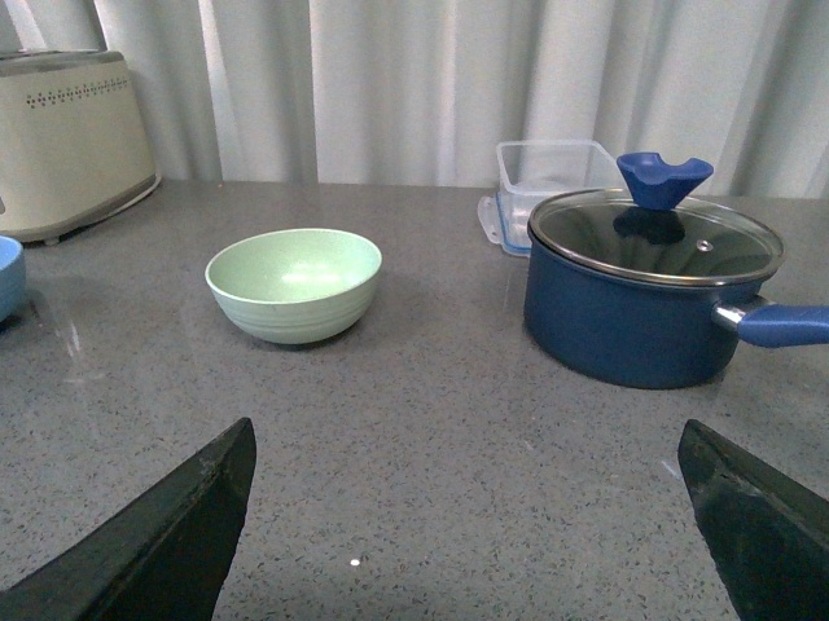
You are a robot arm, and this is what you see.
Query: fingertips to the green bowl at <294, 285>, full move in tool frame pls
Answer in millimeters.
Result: 116 mm to the left, 136 mm down, 335 mm forward
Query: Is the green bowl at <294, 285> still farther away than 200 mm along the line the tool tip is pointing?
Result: yes
